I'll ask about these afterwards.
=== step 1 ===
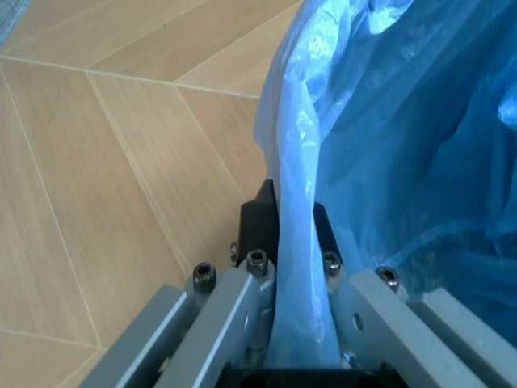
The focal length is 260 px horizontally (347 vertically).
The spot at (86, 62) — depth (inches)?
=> 23.1 inches
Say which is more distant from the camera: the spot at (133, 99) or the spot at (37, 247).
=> the spot at (133, 99)
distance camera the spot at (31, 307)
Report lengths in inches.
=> 15.8 inches
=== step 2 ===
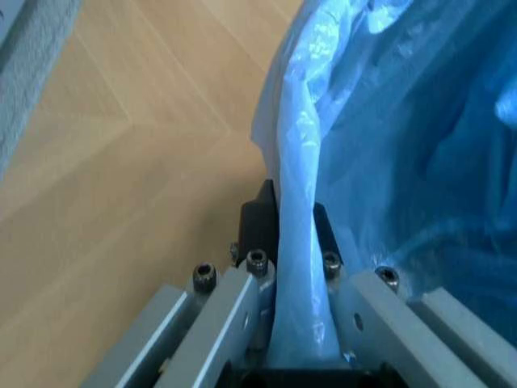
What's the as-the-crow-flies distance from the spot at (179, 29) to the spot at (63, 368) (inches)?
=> 22.2 inches
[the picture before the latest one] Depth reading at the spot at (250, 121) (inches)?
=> 21.5 inches
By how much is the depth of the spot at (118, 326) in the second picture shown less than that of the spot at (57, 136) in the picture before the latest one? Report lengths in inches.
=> 4.8 inches
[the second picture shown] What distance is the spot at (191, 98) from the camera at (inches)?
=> 22.0 inches
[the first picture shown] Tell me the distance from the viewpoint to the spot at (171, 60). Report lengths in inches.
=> 23.7 inches
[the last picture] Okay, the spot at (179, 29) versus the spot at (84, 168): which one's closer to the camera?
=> the spot at (84, 168)
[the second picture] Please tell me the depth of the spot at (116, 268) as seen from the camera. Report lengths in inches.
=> 16.7 inches
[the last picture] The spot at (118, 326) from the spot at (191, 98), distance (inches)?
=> 13.9 inches
